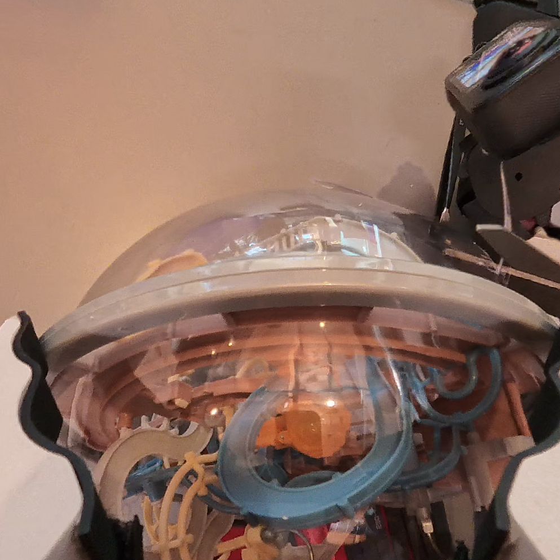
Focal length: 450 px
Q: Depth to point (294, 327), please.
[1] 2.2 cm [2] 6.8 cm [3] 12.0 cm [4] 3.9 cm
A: 3
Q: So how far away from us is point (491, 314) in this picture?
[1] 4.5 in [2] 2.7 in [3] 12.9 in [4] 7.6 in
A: 1
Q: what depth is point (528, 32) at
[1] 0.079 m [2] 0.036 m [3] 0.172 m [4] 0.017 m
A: 3
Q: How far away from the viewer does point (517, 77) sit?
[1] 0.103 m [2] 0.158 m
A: 2
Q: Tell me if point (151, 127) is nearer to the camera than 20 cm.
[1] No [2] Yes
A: 1
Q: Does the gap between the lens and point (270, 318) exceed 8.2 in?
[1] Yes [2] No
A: 2
